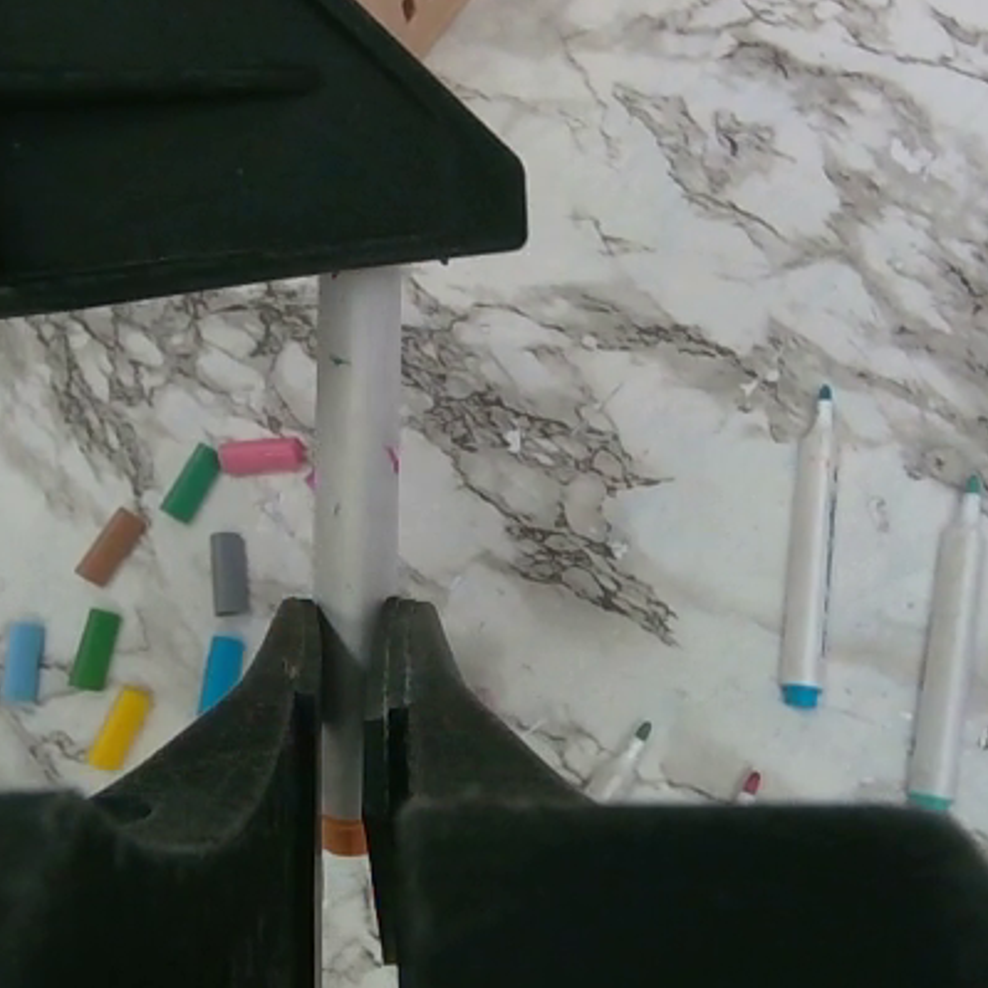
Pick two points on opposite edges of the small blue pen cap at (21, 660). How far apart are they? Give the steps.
Real size ≈ 3.1 cm
Edges: (17, 704), (26, 623)
Size in pixels = √((26 - 17)² + (704 - 623)²) = 81 px
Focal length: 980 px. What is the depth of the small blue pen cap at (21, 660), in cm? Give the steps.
Distance = focal length × real size / size in pixels = 980 × 3.1 / 81 = 37.5 cm
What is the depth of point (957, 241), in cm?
34.9
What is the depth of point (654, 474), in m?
0.350
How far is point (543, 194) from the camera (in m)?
0.384
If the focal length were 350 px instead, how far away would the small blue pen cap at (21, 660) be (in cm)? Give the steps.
Distance = focal length × real size / size in pixels = 350 × 3.1 / 81 = 13.4 cm
